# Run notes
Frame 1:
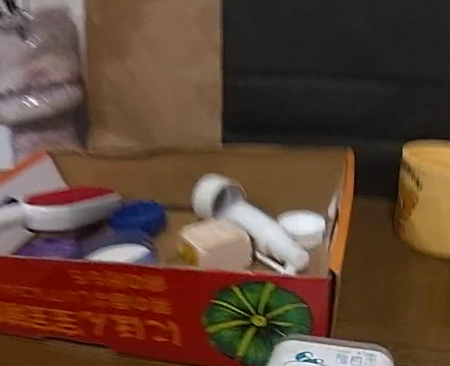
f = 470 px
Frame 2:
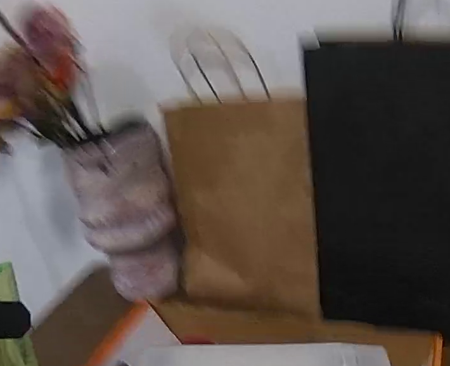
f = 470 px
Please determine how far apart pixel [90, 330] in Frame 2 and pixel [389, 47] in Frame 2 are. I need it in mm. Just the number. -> 528
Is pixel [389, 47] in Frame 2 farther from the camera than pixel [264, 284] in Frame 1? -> Yep.
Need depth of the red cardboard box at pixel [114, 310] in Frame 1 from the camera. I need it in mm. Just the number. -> 265
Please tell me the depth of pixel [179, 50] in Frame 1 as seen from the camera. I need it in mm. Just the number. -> 561
